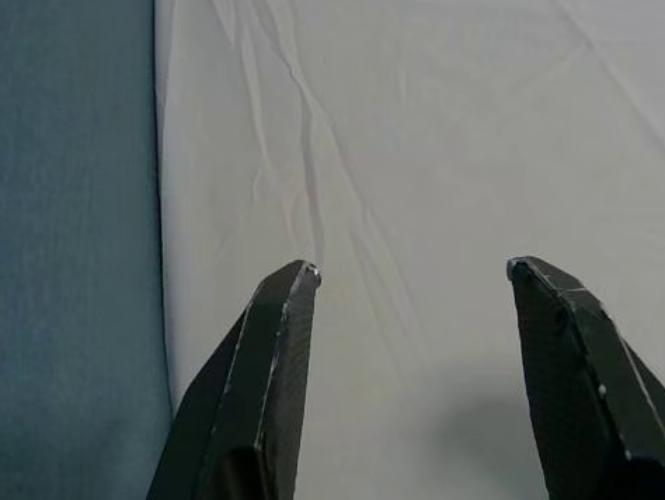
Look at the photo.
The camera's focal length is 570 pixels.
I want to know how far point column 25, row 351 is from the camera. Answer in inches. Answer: roughly 11.0 in
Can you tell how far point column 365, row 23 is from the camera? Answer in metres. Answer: roughly 0.527 m
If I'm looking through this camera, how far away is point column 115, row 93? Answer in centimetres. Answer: roughly 47.1 cm
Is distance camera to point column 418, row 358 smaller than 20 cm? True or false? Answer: false
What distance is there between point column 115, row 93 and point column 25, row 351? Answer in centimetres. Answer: roughly 26.1 cm
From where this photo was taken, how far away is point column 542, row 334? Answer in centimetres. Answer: roughly 9.3 cm
